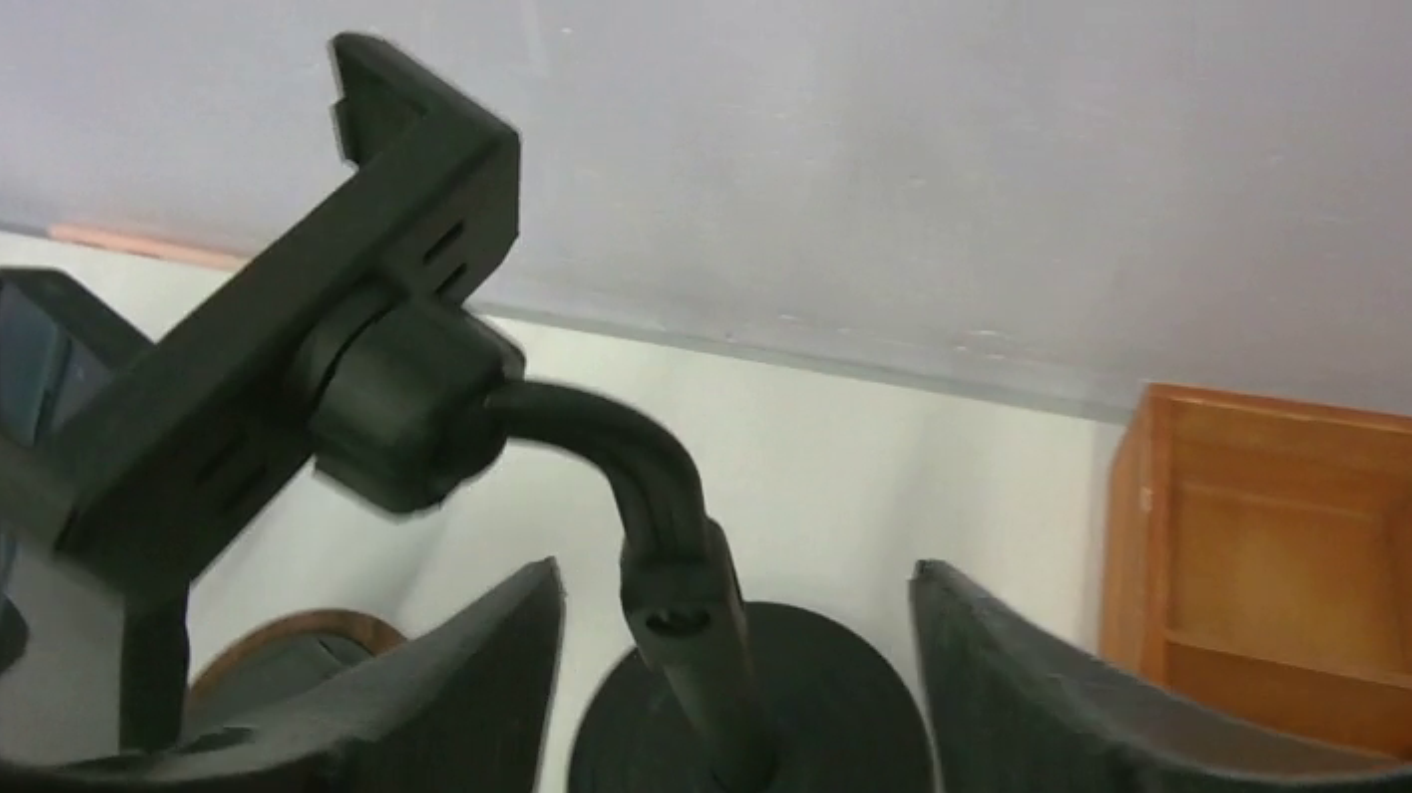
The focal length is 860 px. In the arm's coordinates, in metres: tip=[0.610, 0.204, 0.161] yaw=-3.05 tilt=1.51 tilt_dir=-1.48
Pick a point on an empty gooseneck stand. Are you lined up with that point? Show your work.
Empty gooseneck stand: at (647, 463)
Going straight down, the gripper lands at: (760, 740)
Gap right in the picture: about -0.009 m
Gap up in the picture: about -0.004 m
Picture right, in the arm's axes = (cos(yaw), sin(yaw)) = (cos(-3.05), sin(-3.05)) = (-0.996, -0.091)
Picture up, in the arm's axes = (-sin(yaw), cos(yaw)) = (0.091, -0.996)
Move = gap right * picture right + gap up * picture up = -0.009 * (-0.996, -0.091) + (-0.004) * (0.091, -0.996) = (0.009, 0.005) m
Target = tip + move = (0.610, 0.204) + (0.009, 0.005) = (0.619, 0.209) m
Distance to move = sqrt(0.009^2 + 0.005^2) = 0.010 m
Lined up (within 0.02 m)? 0.010 < 0.02, so yes
